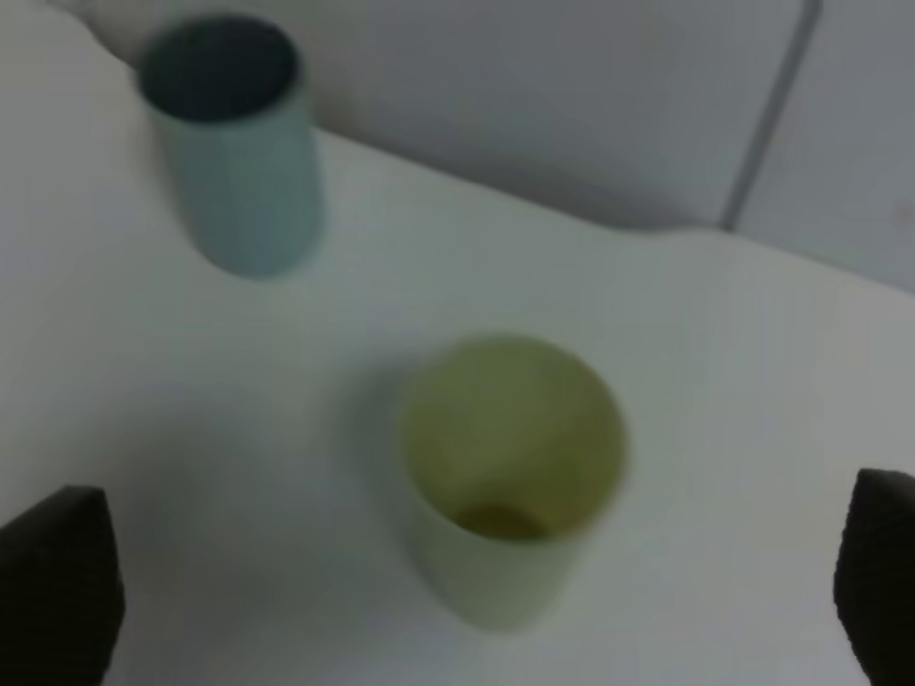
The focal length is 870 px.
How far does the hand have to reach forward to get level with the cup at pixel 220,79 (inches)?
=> 12.8 inches
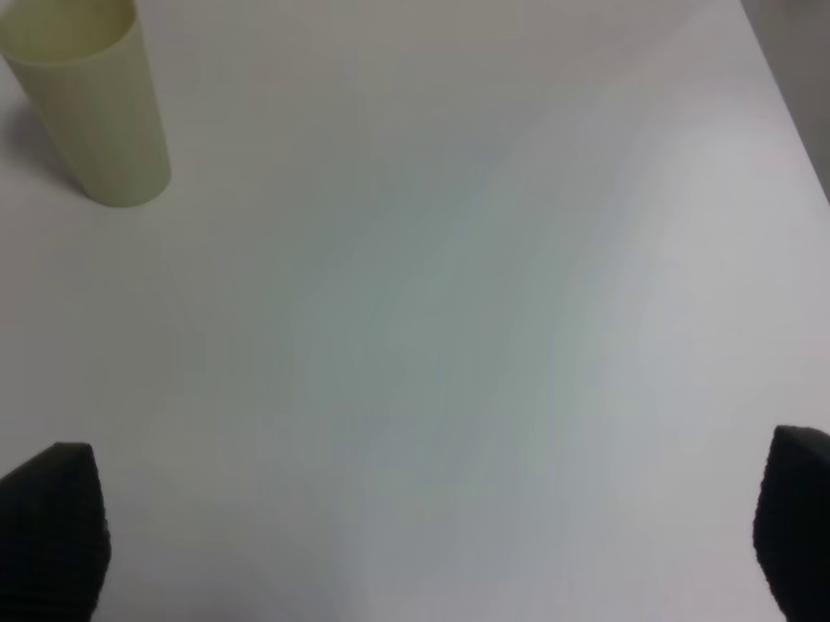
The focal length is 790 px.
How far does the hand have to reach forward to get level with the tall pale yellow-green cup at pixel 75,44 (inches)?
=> 14.2 inches
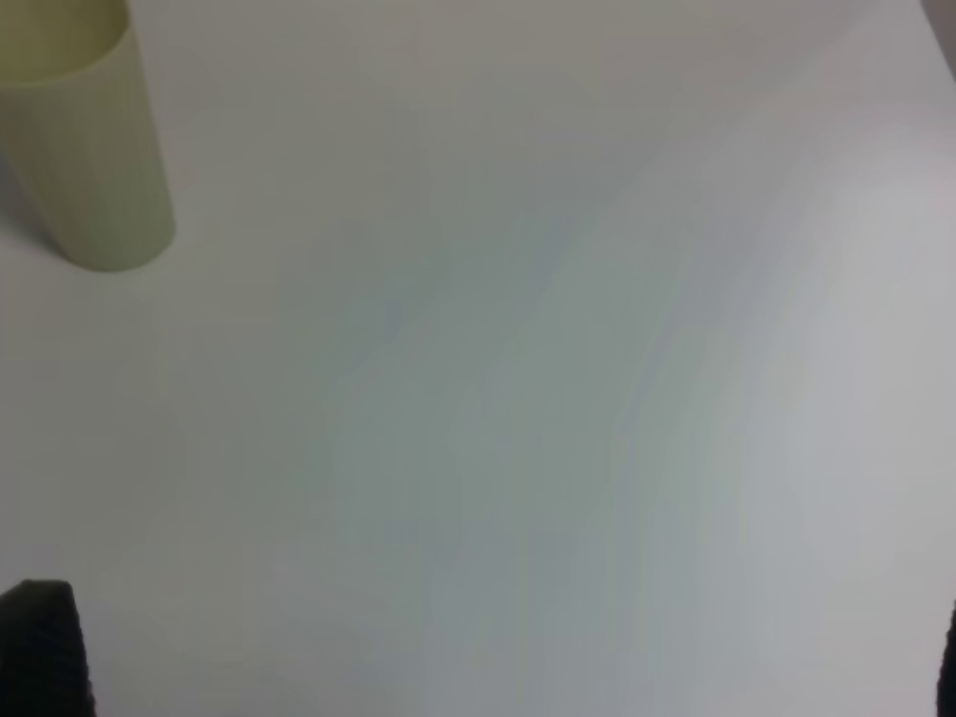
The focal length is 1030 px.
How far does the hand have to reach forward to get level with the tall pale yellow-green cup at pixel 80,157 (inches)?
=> 12.5 inches
